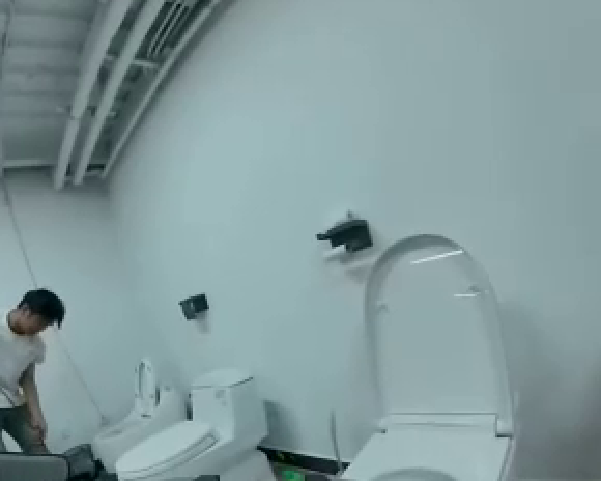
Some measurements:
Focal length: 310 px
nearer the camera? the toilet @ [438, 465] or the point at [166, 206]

the toilet @ [438, 465]

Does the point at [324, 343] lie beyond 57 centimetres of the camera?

yes

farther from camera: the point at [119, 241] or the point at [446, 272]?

the point at [119, 241]

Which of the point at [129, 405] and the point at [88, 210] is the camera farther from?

the point at [88, 210]

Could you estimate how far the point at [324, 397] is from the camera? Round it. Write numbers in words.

one hundred twenty-nine centimetres

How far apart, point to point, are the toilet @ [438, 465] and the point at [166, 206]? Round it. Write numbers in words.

two hundred five centimetres

